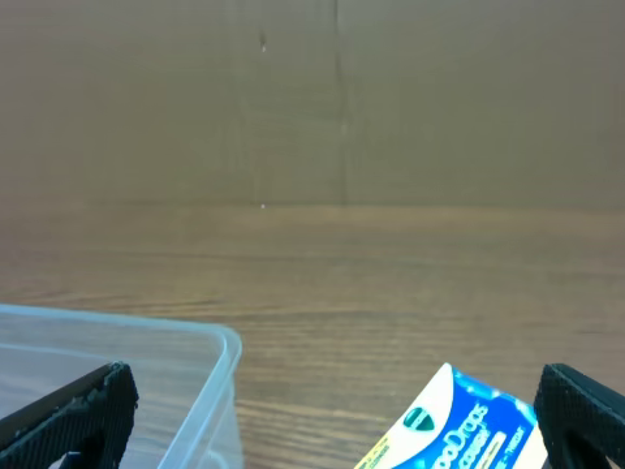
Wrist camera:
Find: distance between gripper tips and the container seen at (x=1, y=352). roughly 12.1 in
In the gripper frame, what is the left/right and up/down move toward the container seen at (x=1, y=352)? 9.1 in left / 5.0 in down
